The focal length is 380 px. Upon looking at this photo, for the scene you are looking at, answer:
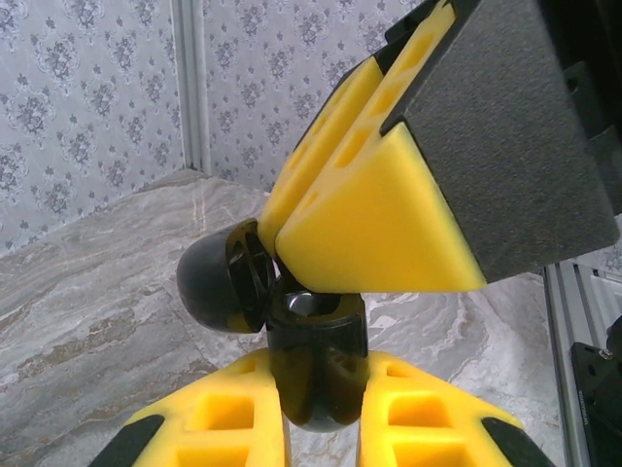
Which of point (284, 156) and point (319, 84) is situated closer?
point (319, 84)

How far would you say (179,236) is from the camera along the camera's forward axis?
0.597 m

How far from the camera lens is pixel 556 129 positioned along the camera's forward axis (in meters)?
0.068

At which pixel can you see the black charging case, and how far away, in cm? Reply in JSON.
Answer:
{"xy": [316, 361], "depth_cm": 6.8}

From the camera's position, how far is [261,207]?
0.701 meters

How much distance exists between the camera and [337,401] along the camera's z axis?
0.235 feet

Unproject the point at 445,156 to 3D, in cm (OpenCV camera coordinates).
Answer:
(2.2, -1.3, 6.5)

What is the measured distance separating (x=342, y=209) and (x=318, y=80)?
2.185 ft

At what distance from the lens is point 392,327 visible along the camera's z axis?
47.9cm

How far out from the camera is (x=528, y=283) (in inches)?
23.03

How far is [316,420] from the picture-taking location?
0.243ft

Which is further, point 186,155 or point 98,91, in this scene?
point 186,155

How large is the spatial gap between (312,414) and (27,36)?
63.6cm

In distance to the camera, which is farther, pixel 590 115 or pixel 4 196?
pixel 4 196

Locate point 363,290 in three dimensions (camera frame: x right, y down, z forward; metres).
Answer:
(0.010, 0.012, 0.080)

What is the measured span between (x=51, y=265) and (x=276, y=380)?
56.1cm

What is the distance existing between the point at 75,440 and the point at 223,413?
35.2 centimetres

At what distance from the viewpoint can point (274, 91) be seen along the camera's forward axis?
2.380ft
